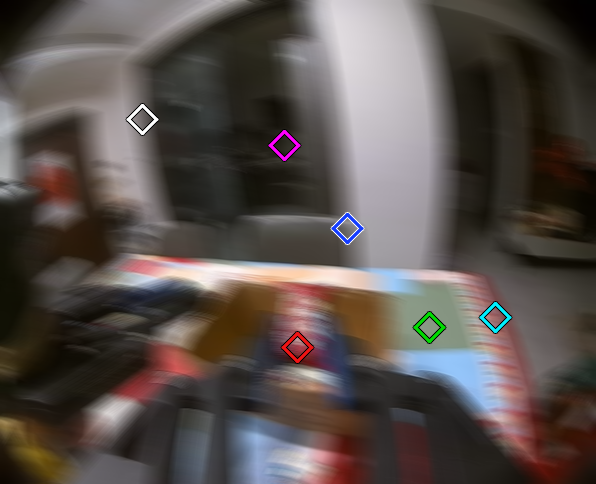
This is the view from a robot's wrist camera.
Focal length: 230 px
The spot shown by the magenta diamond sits 3476 mm from the camera.
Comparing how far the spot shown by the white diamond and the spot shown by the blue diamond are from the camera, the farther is the spot shown by the white diamond.
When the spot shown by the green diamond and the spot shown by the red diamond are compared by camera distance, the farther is the spot shown by the green diamond.
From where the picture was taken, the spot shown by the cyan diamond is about 350 mm away.
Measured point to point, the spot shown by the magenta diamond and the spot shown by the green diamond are 3712 mm apart.
